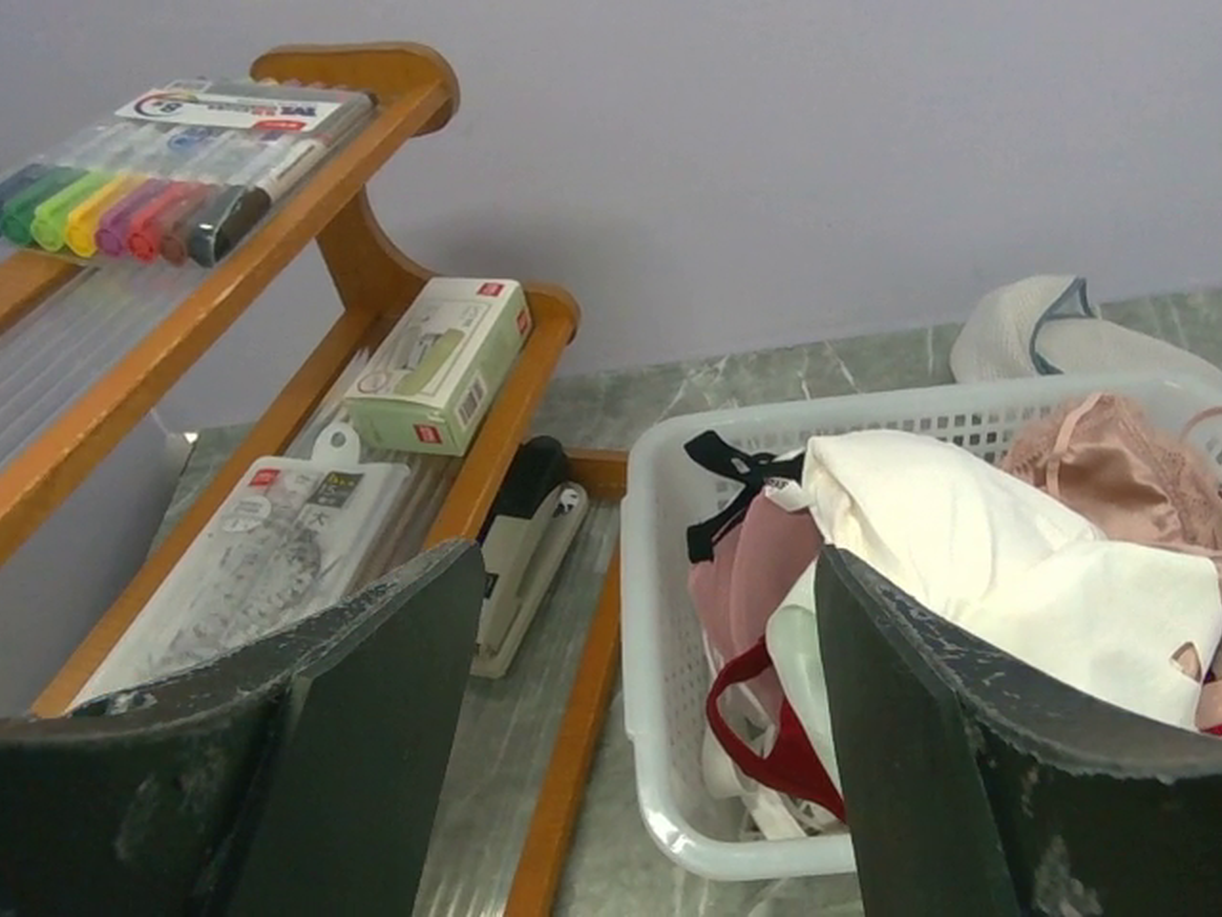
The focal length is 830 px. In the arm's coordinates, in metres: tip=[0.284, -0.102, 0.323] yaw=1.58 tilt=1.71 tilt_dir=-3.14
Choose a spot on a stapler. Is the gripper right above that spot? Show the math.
Stapler: pixel (539, 507)
Spot straight below the gripper: below the picture
Error right in the picture ≈ -0.104 m
Error up in the picture ≈ 0.263 m
Picture right, in the arm's axes = (cos(yaw), sin(yaw)) = (cos(1.58), sin(1.58)) = (-0.009, 1.000)
Picture up, in the arm's axes = (-sin(yaw), cos(yaw)) = (-1.000, -0.009)
Move = error right * picture right + error up * picture up = -0.104 * (-0.009, 1.000) + 0.263 * (-1.000, -0.009) = (-0.262, -0.106) m
Target = tip + move = (0.284, -0.102) + (-0.262, -0.106) = (0.022, -0.208) m
Distance to move = sqrt((-0.262)^2 + (-0.106)^2) = 0.283 m
Lined up (within 0.02 m)? 0.283 >= 0.02, so no
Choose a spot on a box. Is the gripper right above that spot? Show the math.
Box: pixel (422, 392)
Spot straight below the gripper: below the picture
Error right in the picture ≈ -0.131 m
Error up in the picture ≈ 0.218 m
Picture right, in the arm's axes = (cos(yaw), sin(yaw)) = (cos(1.58), sin(1.58)) = (-0.009, 1.000)
Picture up, in the arm's axes = (-sin(yaw), cos(yaw)) = (-1.000, -0.009)
Move = error right * picture right + error up * picture up = -0.131 * (-0.009, 1.000) + 0.218 * (-1.000, -0.009) = (-0.217, -0.133) m
Target = tip + move = (0.284, -0.102) + (-0.217, -0.133) = (0.067, -0.235) m
Distance to move = sqrt((-0.217)^2 + (-0.133)^2) = 0.255 m
Lined up (within 0.02 m)? 0.255 >= 0.02, so no
